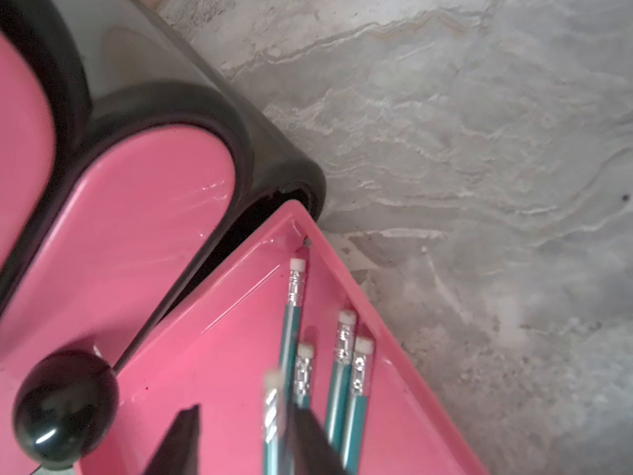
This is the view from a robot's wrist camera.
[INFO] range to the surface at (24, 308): 79 millimetres
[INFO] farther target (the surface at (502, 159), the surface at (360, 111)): the surface at (360, 111)
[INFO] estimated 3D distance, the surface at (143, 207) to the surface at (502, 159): 135 millimetres
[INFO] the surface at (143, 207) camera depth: 85 millimetres
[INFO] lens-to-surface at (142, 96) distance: 70 millimetres
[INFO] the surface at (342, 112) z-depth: 181 millimetres
